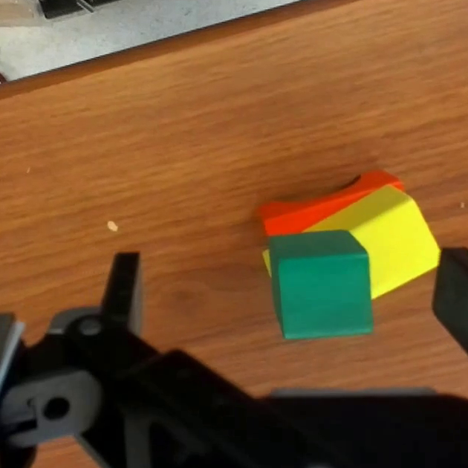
Camera distance of the green block near <319, 259>? Answer in centimeters. Leave out the unit.
Answer: 16.4
gripper aperture needed for the green block near <319, 259>? Answer in centimeters. Leave out the unit.
Answer: 2.9
